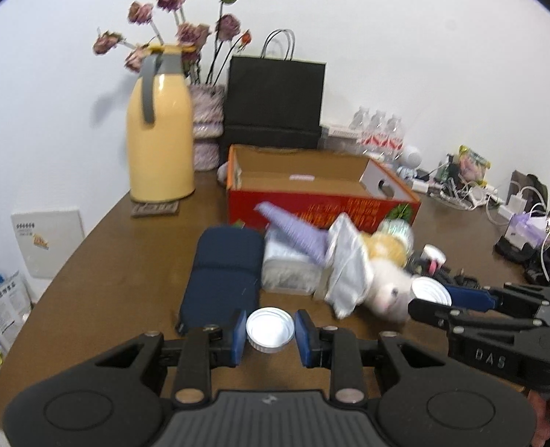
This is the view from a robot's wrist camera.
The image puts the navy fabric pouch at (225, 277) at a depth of 251 mm.
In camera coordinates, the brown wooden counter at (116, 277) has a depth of 284 mm.
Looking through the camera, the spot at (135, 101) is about 416 mm away.
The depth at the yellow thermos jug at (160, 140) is 448 mm.
